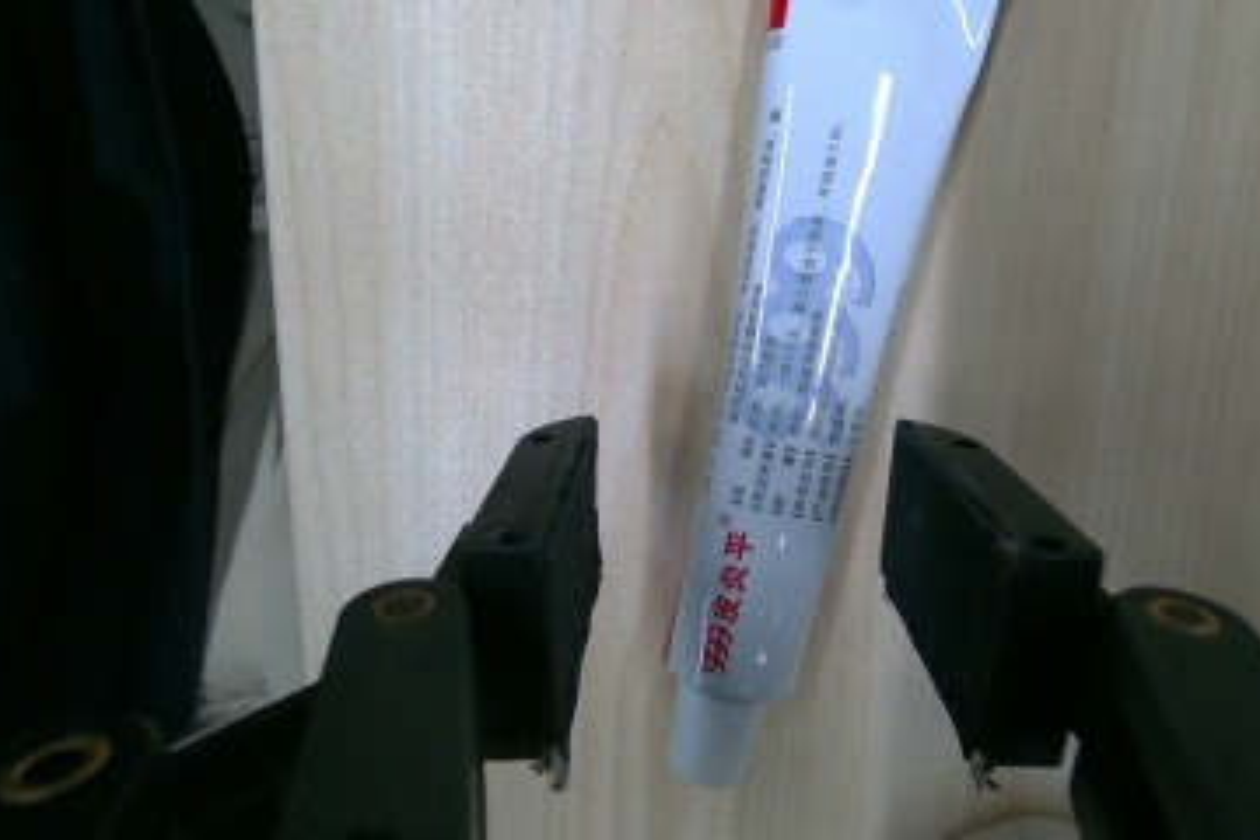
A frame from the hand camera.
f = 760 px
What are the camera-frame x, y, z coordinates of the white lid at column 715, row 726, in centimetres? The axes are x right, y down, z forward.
(0.8, 5.0, 12.3)
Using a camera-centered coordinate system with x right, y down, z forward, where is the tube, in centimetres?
(2.8, -4.9, 10.4)
